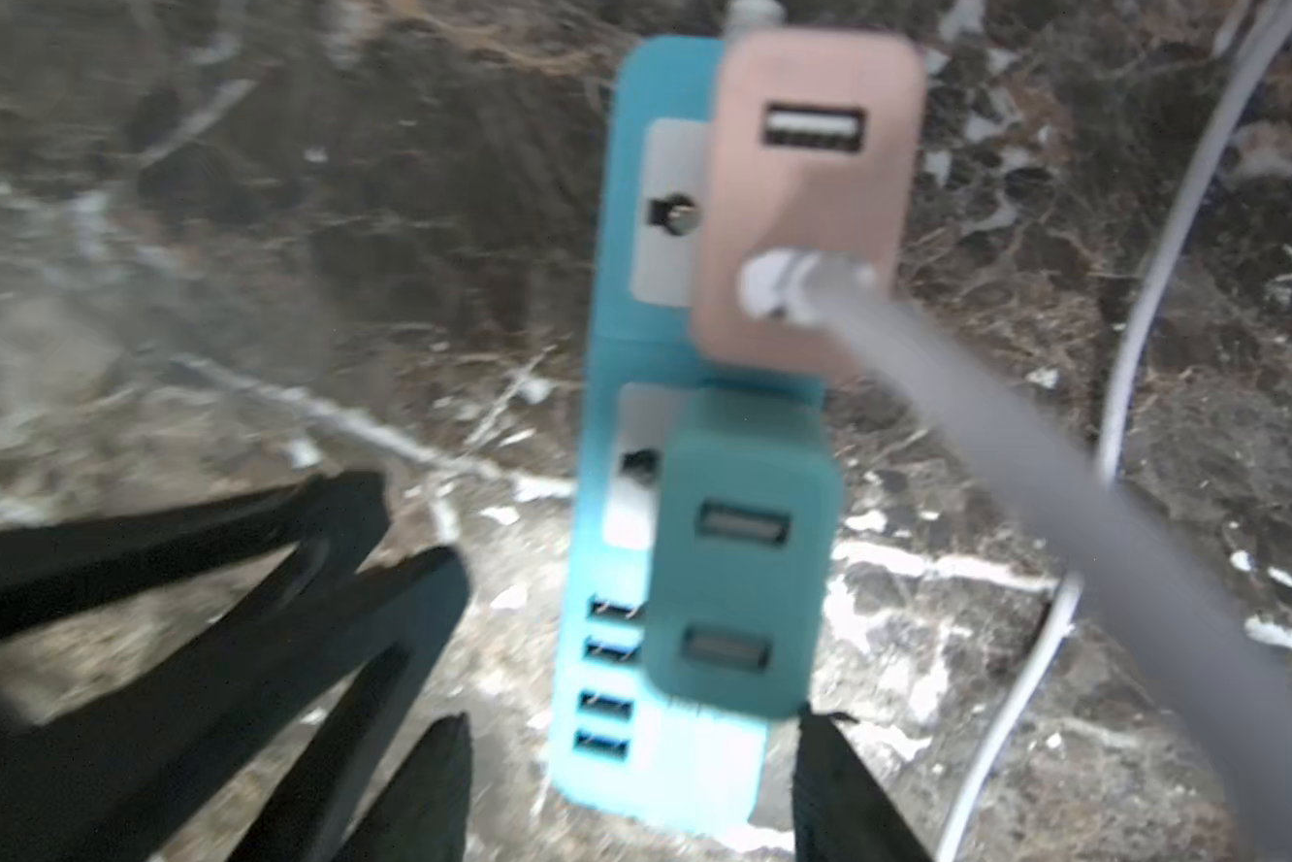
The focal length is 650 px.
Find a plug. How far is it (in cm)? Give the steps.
Pixel: (818, 110)
Edge pixels: (704, 184), (905, 213)
Span in pixels = √((905 − 704)² + (213 − 184)²) = 203 px
True span ≈ 2.5 cm
Depth = focal length × true span / span in pixels = 650 × 2.5 / 203 = 8.0 cm
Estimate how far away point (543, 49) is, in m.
0.160
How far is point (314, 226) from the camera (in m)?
0.177
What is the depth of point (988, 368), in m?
0.153
